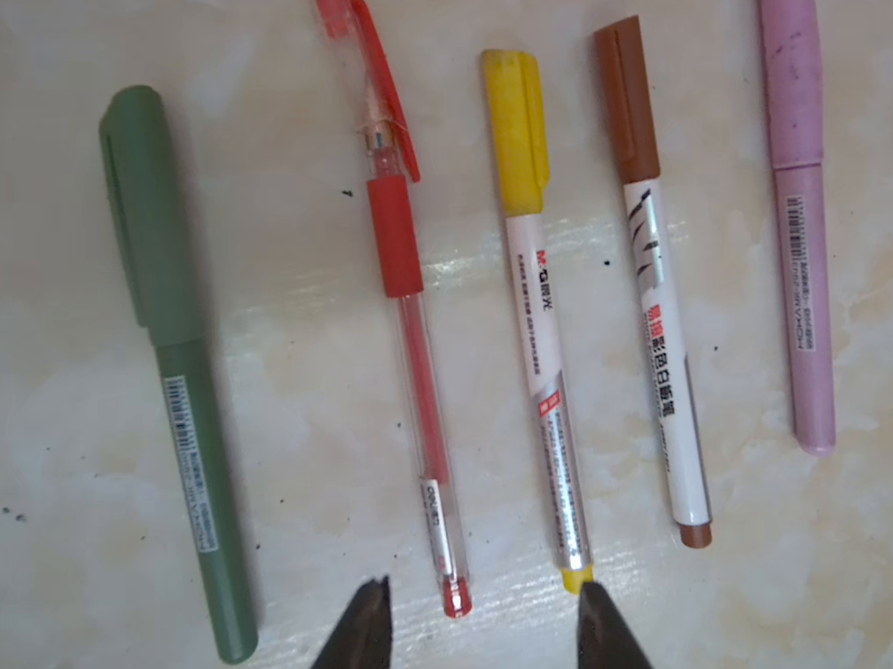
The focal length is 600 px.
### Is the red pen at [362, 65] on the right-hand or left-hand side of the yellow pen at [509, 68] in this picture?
Left.

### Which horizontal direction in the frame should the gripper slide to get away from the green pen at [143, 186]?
Right.

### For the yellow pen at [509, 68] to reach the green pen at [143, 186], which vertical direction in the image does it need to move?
Down.

